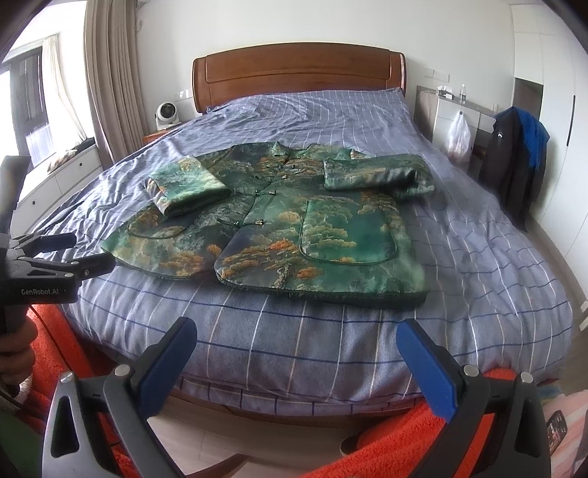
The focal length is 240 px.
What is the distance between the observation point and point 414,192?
462mm

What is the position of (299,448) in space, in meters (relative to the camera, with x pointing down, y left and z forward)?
(0.648, -0.015, 0.512)

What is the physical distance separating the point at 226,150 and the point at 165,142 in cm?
55.2

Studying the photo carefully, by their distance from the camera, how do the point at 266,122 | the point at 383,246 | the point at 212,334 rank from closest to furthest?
the point at 212,334 → the point at 383,246 → the point at 266,122

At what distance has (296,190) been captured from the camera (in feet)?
1.55

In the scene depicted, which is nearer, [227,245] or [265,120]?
[227,245]

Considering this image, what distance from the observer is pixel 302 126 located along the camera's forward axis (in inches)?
46.42

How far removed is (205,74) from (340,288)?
238.6 cm

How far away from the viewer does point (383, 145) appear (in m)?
0.86

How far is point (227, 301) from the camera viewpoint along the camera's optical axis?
29.7cm

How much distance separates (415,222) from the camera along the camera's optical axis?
44.2 cm

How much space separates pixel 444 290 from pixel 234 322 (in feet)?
1.00

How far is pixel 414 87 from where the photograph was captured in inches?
68.49

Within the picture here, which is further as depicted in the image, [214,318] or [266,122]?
[266,122]

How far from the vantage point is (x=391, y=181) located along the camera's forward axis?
46.0 cm

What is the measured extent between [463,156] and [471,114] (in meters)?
0.41

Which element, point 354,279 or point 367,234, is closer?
point 354,279

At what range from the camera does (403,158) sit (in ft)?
1.73

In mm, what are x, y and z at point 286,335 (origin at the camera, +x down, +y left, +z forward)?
(115, 9, 264)

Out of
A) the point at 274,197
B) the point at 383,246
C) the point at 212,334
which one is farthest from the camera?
the point at 274,197

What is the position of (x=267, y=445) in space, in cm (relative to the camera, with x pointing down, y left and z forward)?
(64.2, 8.5, 52.1)

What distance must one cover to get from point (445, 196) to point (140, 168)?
1.08 meters

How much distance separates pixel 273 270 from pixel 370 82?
2.12 metres
